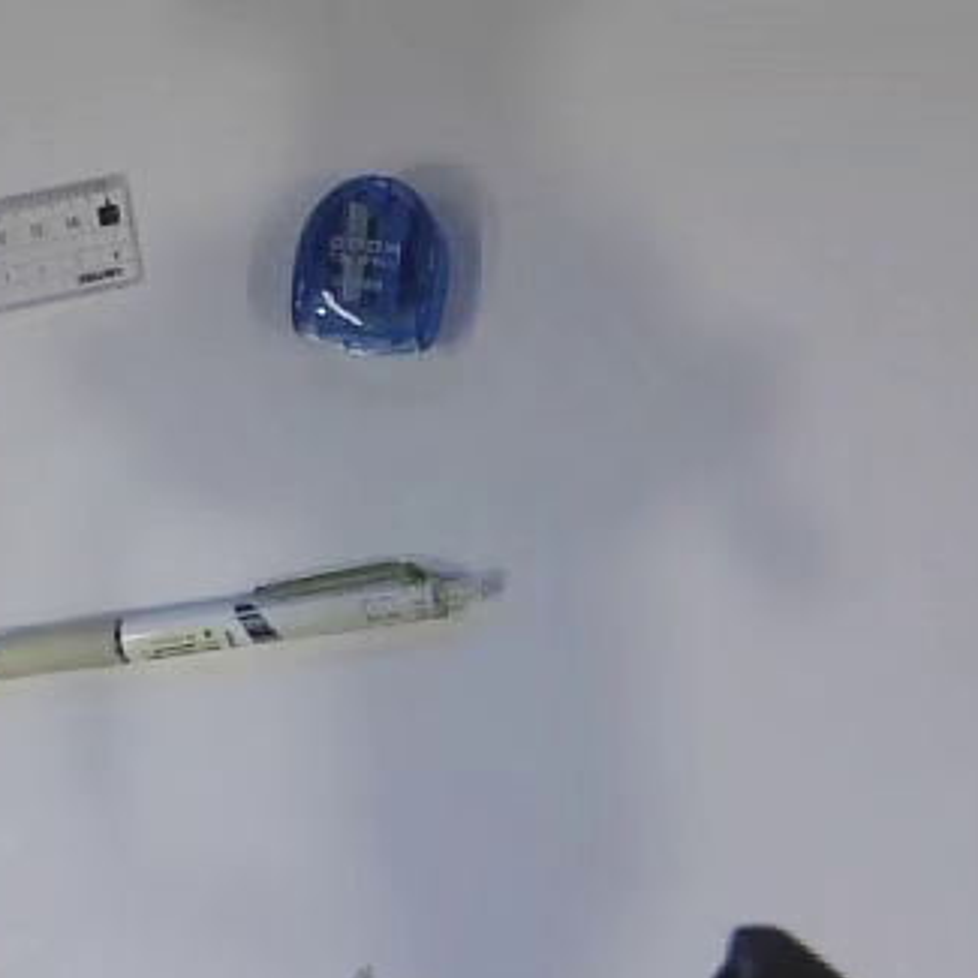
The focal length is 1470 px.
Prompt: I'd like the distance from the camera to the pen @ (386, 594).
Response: 14.2 inches

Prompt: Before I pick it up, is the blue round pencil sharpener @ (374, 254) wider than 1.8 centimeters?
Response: Yes

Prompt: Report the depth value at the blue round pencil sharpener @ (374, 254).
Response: 13.9 inches

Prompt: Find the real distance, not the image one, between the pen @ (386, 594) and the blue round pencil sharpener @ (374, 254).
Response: 3.2 inches

